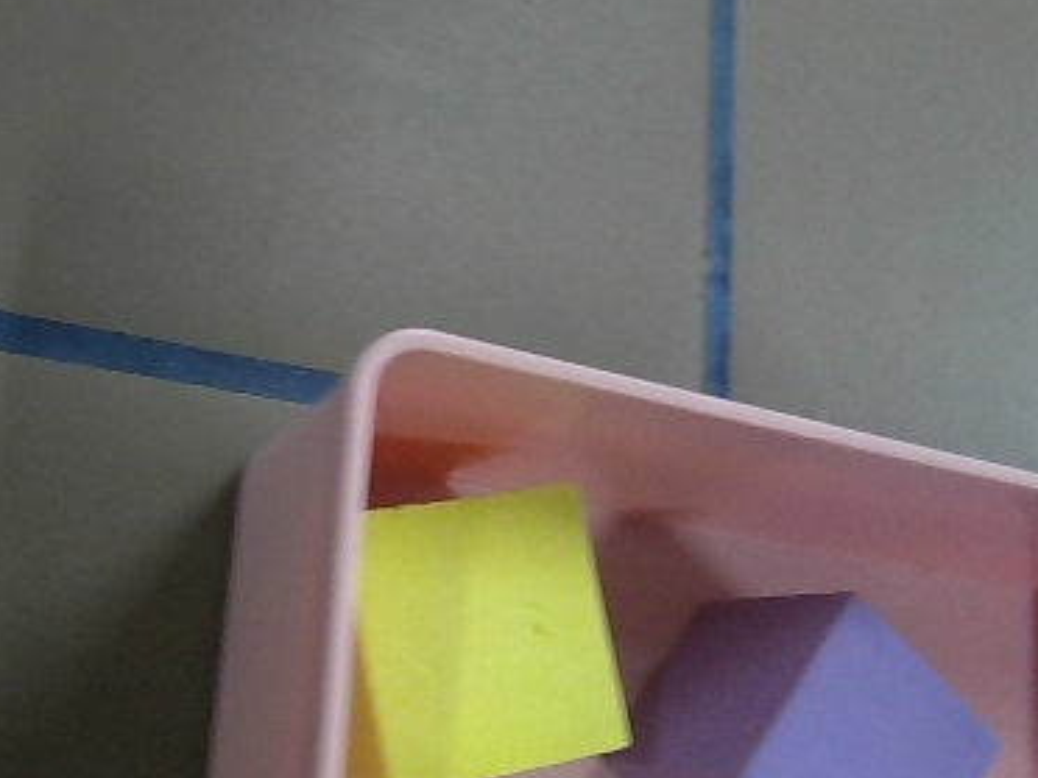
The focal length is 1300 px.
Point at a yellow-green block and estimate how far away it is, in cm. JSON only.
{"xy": [486, 653], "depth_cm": 29.0}
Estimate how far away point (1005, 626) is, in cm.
42.7
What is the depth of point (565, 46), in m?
0.394
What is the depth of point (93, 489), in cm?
32.3
